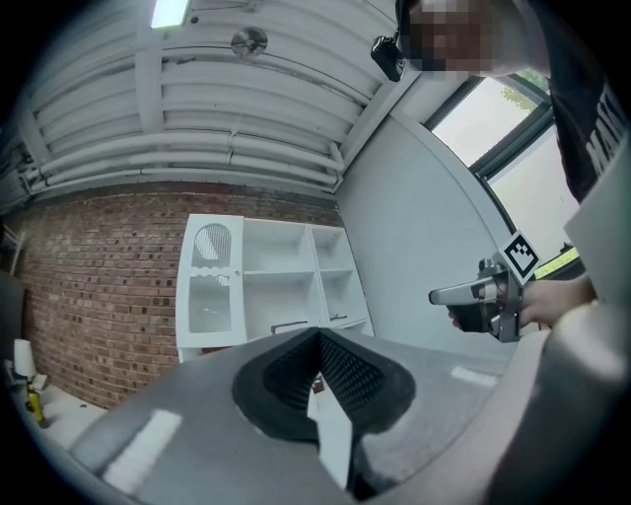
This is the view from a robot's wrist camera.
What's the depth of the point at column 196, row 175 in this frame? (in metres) 1.034
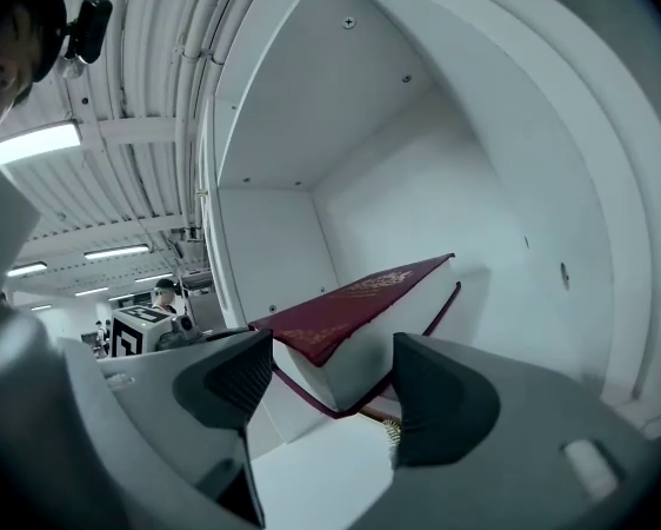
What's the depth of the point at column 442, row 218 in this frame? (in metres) 0.238
